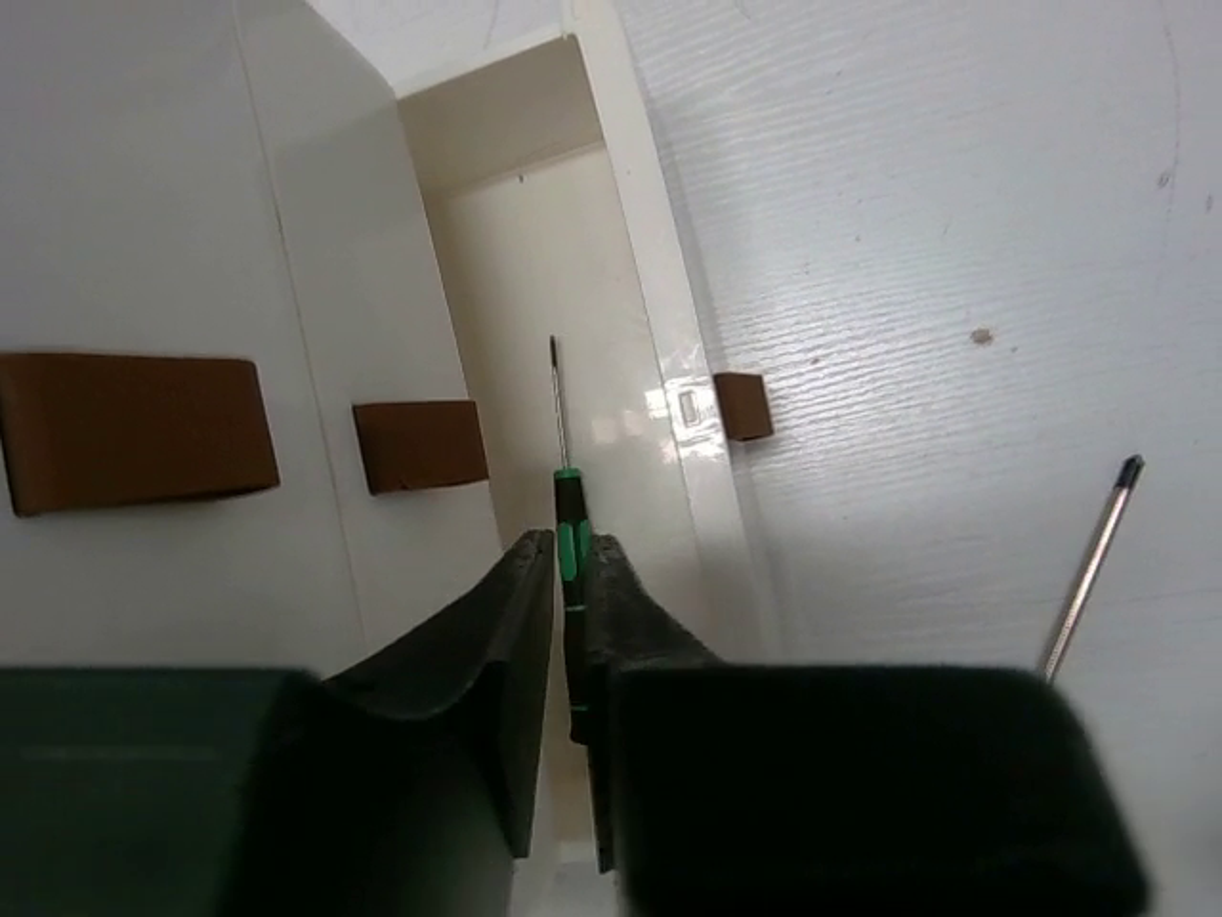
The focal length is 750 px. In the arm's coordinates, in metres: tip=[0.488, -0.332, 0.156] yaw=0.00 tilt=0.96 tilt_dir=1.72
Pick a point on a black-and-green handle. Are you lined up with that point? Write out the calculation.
Black-and-green handle: pixel (568, 501)
Spot straight below the gripper: (661, 530)
Error right in the picture: about -0.036 m
Error up in the picture: about 0.011 m
Picture right, in the arm's axes = (cos(yaw), sin(yaw)) = (cos(0.00), sin(0.00)) = (1.000, 0.000)
Picture up, in the arm's axes = (-sin(yaw), cos(yaw)) = (0.000, 1.000)
Move = error right * picture right + error up * picture up = -0.036 * (1.000, 0.000) + 0.011 * (0.000, 1.000) = (-0.036, 0.011) m
Target = tip + move = (0.488, -0.332) + (-0.036, 0.011) = (0.452, -0.321) m
Length of the move = sqrt((-0.036)^2 + 0.011^2) = 0.038 m
Lined up (within 0.02 m)? 0.038 >= 0.02, so no
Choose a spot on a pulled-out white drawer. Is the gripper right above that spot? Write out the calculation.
Pulled-out white drawer: pixel (659, 325)
Spot straight below the gripper: (661, 530)
Error right in the picture: about 0.010 m
Error up in the picture: about 0.059 m
Picture right, in the arm's axes = (cos(yaw), sin(yaw)) = (cos(0.00), sin(0.00)) = (1.000, 0.000)
Picture up, in the arm's axes = (-sin(yaw), cos(yaw)) = (0.000, 1.000)
Move = error right * picture right + error up * picture up = 0.010 * (1.000, 0.000) + 0.059 * (0.000, 1.000) = (0.010, 0.059) m
Target = tip + move = (0.488, -0.332) + (0.010, 0.059) = (0.498, -0.273) m
Length of the move = sqrt(0.010^2 + 0.059^2) = 0.060 m
Lined up (within 0.02 m)? 0.060 >= 0.02, so no
